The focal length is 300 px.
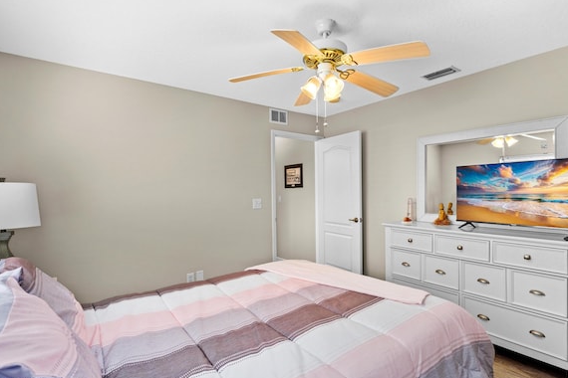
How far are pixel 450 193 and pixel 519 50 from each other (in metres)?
1.33

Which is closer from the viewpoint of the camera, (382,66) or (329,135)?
(382,66)

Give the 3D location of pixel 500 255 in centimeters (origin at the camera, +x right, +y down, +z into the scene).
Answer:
(171, 52, 233)

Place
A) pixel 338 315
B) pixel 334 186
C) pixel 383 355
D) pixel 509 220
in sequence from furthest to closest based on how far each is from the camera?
pixel 334 186
pixel 509 220
pixel 338 315
pixel 383 355

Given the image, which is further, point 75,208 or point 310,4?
point 75,208

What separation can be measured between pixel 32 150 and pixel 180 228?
4.70 ft

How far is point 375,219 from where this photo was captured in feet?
12.3

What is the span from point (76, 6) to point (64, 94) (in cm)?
106

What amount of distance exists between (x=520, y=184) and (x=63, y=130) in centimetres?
391

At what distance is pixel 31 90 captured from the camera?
244 cm

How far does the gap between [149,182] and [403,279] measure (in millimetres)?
2763

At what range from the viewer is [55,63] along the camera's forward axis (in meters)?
2.53

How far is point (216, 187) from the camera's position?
3467 mm

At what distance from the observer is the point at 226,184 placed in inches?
140

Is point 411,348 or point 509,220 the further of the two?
point 509,220

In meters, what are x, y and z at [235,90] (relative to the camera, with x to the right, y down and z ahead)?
(-0.53, -1.09, 3.25)

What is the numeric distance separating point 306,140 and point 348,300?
9.97 feet

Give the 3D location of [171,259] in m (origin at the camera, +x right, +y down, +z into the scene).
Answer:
(-1.19, 0.75, 3.12)

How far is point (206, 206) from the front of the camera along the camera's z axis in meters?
3.39

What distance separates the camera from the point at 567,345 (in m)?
2.01

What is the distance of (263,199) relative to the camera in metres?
3.85

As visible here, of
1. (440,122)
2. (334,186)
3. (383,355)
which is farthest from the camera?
(334,186)

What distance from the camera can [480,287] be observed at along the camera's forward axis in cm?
244
